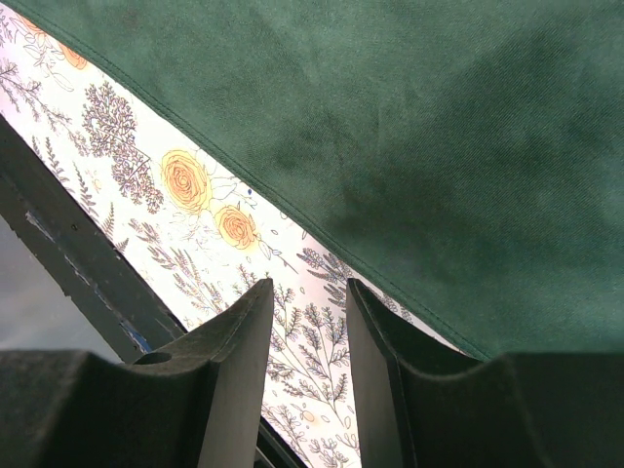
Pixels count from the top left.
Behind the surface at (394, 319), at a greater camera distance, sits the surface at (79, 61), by 0.127 meters.
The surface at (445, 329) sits 0.178 meters from the camera.
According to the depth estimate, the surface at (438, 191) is 0.153 meters from the camera.
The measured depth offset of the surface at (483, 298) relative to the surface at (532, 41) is 0.044 meters.
